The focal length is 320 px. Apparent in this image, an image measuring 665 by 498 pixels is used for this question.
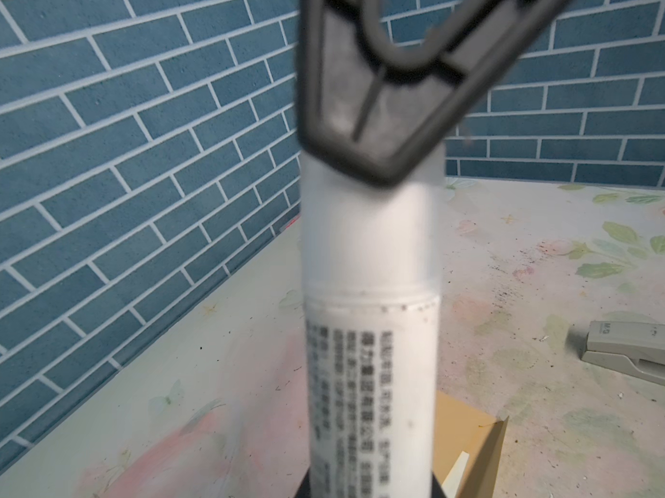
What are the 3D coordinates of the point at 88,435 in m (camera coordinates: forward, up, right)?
(0.406, -0.215, -0.297)

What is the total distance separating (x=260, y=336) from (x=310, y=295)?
0.425 meters

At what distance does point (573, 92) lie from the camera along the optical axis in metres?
0.513

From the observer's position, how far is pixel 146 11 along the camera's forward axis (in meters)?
0.490

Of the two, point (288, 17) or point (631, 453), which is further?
point (288, 17)

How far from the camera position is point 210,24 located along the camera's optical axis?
1.813 ft

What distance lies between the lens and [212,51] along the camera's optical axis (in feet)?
1.833

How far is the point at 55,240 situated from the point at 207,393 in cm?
26.0

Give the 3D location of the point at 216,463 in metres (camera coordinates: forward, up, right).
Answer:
(0.325, -0.207, -0.118)

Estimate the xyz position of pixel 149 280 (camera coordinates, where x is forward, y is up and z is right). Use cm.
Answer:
(53.4, -4.9, -28.1)

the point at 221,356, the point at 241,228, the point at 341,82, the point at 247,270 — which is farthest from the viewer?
the point at 241,228

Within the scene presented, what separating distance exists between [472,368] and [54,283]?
0.521 metres

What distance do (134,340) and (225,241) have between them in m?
0.205

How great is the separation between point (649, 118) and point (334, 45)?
66.2 centimetres

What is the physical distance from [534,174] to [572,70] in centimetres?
17.0

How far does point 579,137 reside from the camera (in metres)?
0.536

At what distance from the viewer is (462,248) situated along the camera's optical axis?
474mm

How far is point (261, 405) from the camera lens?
1.191 ft

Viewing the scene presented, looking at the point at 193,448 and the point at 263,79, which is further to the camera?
the point at 263,79

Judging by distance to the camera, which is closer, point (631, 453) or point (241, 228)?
point (631, 453)

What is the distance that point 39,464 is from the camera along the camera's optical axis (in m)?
0.394

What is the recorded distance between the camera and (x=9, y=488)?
38.1 cm

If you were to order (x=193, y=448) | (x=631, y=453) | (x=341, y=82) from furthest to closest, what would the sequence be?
1. (x=193, y=448)
2. (x=631, y=453)
3. (x=341, y=82)
